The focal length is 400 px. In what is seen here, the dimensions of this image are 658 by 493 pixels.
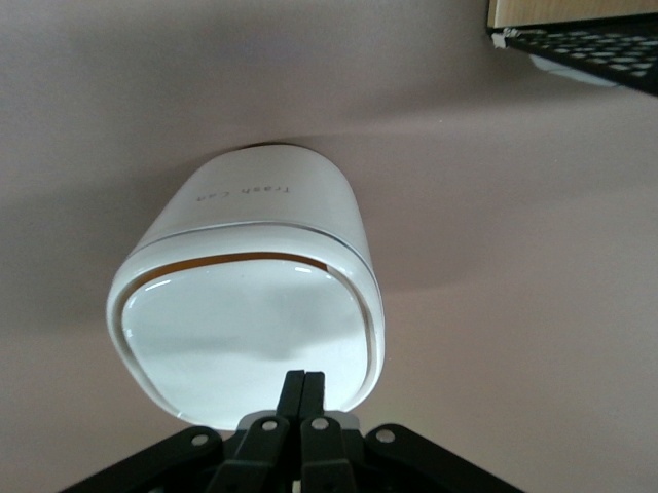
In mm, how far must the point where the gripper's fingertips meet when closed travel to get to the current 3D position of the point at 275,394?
65

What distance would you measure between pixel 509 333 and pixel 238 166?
0.313m

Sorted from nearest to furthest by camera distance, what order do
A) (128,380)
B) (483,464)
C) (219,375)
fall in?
(219,375) → (128,380) → (483,464)

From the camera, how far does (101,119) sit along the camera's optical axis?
0.267 m

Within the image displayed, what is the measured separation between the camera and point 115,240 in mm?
320

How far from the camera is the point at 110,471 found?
0.090 meters

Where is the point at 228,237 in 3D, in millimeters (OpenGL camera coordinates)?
(-44, 4, -166)

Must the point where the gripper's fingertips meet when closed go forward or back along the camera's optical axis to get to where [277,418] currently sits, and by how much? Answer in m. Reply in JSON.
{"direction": "back", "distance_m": 0.041}

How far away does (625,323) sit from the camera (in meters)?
0.392

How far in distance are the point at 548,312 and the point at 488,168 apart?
0.571ft

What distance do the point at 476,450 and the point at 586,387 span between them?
0.160 m

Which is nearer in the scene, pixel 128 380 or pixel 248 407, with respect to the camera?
pixel 248 407

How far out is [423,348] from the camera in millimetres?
402

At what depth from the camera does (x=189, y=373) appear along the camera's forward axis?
0.200 metres

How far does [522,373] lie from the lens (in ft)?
1.409

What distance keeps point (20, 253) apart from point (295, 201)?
0.903ft

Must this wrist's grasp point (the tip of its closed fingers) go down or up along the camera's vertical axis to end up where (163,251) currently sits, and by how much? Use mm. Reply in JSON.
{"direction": "up", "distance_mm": 52}

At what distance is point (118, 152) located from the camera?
280 mm

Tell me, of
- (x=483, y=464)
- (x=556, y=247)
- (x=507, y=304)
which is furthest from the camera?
(x=483, y=464)

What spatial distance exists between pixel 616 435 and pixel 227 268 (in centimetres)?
58.1

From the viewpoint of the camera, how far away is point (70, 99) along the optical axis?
0.259m

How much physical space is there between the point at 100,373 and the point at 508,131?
44.3cm

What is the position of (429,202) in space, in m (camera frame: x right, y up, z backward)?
(0.075, 0.035, -0.310)

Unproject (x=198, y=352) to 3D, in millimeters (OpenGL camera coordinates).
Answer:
(-65, -51, -192)

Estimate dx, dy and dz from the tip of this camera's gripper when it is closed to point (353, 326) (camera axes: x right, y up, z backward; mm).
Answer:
(19, 16, -33)

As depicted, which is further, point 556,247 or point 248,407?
point 556,247
